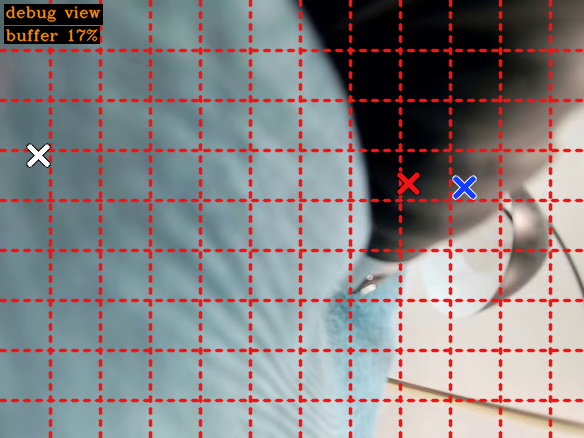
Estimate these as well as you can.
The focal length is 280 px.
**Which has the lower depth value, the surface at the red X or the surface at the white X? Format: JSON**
{"result": "surface at the white X"}

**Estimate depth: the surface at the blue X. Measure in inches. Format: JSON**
{"result_in": 2.4}

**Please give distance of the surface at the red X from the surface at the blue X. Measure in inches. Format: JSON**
{"result_in": 0.5}

